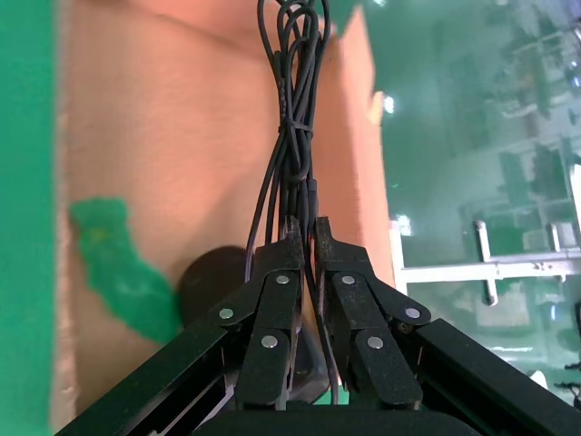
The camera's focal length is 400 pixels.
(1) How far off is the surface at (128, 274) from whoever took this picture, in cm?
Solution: roughly 20.1 centimetres
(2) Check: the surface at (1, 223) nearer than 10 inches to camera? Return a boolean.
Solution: true
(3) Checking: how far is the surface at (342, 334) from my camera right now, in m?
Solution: roughly 0.100 metres
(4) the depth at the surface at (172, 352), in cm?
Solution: roughly 8.6 centimetres
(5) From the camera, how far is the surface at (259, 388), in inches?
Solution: roughly 2.9 inches
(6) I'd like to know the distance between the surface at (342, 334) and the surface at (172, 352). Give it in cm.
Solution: roughly 4.1 centimetres
